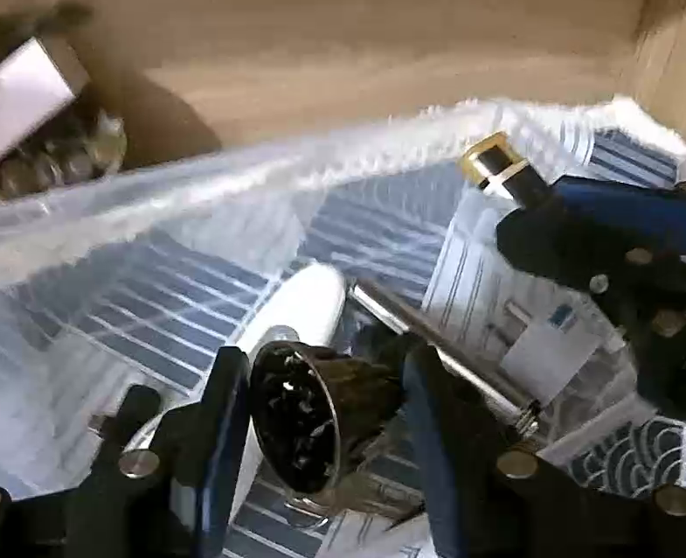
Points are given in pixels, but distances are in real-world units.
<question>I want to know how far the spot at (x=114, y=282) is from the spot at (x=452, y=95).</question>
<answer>About 0.284 m apart.</answer>
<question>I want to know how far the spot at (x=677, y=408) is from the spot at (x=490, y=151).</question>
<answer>About 0.100 m apart.</answer>
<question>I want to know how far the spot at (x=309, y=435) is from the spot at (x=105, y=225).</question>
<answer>About 0.179 m apart.</answer>
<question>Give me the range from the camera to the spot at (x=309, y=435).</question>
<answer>The spot at (x=309, y=435) sits about 0.110 m away.</answer>
